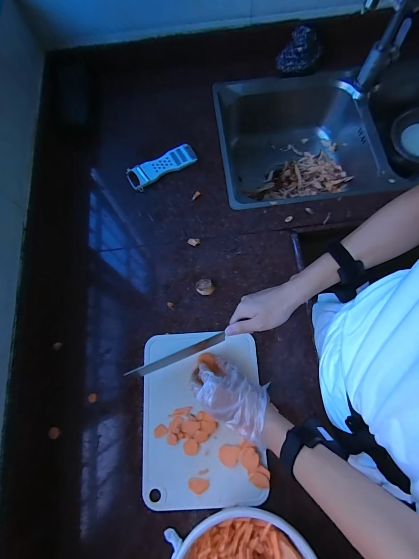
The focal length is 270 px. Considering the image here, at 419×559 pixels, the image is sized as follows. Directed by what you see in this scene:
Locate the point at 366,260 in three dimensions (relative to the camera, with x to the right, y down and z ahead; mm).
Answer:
(229, -27, 397)

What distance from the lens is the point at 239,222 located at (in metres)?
0.62

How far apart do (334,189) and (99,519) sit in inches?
36.90

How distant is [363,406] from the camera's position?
0.34 m

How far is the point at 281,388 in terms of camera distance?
1.685ft

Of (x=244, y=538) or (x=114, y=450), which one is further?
(x=114, y=450)

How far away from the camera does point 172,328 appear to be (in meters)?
0.55

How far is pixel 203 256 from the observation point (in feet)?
1.96

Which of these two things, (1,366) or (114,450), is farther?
(114,450)

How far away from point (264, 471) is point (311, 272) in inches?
13.64

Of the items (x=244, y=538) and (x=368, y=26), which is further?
(x=368, y=26)

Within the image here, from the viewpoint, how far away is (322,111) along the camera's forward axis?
0.78 metres

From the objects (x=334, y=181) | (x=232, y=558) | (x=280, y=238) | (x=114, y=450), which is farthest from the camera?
(x=334, y=181)

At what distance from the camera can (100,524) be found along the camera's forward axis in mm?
465

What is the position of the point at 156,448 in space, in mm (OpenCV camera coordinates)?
(-96, 303, 489)

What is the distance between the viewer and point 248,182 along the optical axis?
0.85 metres

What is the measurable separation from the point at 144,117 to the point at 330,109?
0.52 meters

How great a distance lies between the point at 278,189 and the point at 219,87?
321 millimetres

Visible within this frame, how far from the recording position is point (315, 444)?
35.5cm

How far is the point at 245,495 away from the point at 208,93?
0.89 meters

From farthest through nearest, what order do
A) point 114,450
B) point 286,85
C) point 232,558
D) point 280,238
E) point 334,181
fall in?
point 334,181, point 286,85, point 280,238, point 114,450, point 232,558

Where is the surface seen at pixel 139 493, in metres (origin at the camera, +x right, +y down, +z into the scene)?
(-0.122, 0.374, 0.475)

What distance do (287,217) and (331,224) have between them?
0.10 meters
